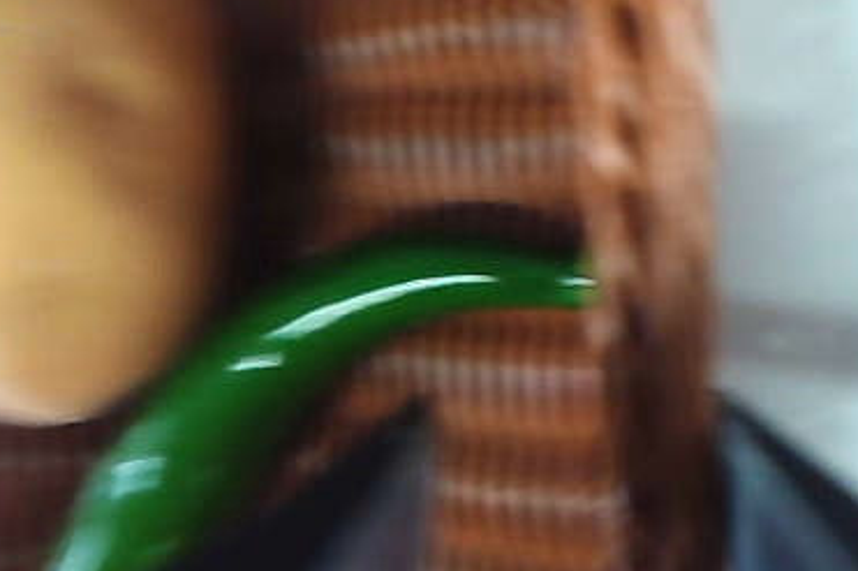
Q1. Someone behind the camera is looking at the potato located at (38, 165). Which way should they turn their head to see the glossy green cucumber located at (278, 387), right or left?
A1. right

Q2. If the image is covered over from the top downward, is the potato located at (38, 165) hidden before the glossy green cucumber located at (278, 387)?
A2. yes

Q3. Is the potato located at (38, 165)'s center x pixel coordinate greater than the glossy green cucumber located at (278, 387)'s?
A3. no

